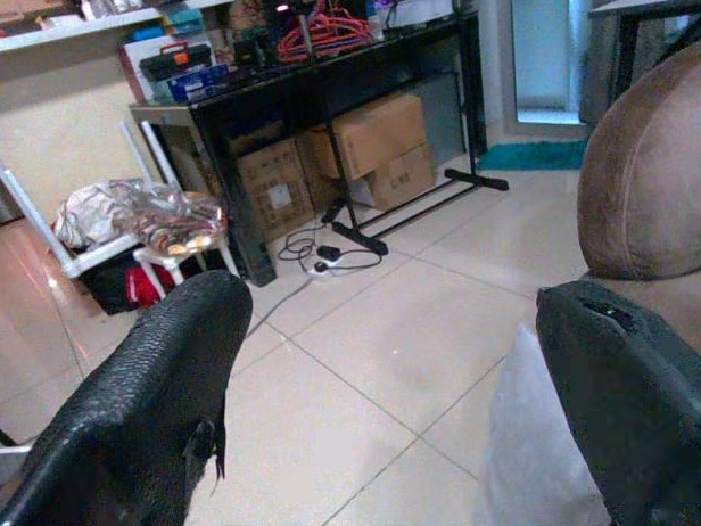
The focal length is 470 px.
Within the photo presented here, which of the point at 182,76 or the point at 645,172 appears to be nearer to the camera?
the point at 645,172

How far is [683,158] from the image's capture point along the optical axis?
666 mm

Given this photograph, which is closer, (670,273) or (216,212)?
(670,273)

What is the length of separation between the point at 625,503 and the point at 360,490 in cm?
97.7

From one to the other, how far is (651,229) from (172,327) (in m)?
0.780

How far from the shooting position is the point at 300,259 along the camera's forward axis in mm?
1840

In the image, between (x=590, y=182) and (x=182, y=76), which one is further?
(x=182, y=76)

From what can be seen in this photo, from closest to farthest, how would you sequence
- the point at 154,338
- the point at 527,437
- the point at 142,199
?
the point at 154,338 < the point at 527,437 < the point at 142,199

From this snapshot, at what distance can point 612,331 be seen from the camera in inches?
2.91

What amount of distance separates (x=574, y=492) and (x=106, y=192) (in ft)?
5.707

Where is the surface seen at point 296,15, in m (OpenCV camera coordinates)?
(-0.172, -0.796, 1.490)

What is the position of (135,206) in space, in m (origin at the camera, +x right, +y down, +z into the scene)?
(-0.705, -0.186, 1.536)

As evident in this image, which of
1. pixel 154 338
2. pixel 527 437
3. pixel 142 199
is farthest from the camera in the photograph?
pixel 142 199

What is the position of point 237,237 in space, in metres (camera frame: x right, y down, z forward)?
(-0.400, -0.091, 1.657)

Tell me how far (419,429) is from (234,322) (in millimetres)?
1025

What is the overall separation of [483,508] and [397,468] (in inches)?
12.03

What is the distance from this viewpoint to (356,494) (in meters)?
0.947

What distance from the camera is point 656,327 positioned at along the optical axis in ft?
0.240

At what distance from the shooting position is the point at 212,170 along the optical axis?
5.013 feet

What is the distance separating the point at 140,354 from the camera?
0.217ft

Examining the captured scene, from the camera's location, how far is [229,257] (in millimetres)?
1706

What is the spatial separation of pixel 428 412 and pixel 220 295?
1.059 meters

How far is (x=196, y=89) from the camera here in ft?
5.603
